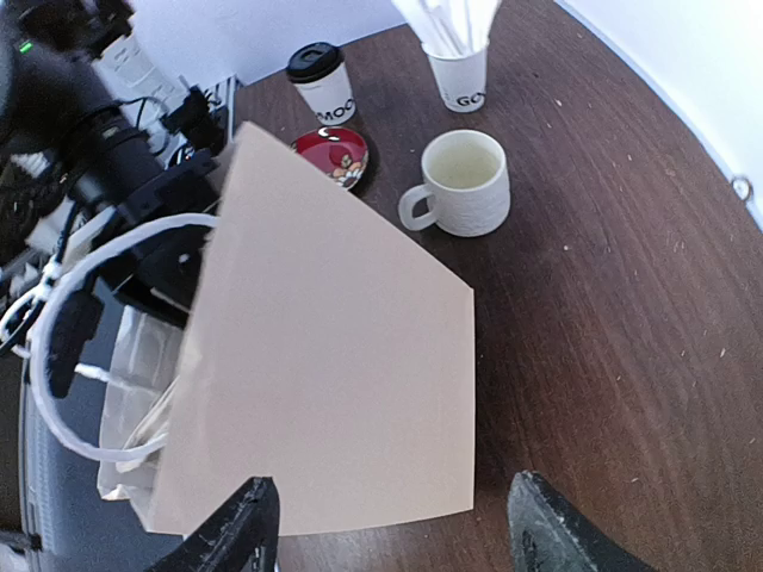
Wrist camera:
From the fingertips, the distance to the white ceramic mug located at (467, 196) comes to 13.8 in.
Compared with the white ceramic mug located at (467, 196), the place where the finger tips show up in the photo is lower.
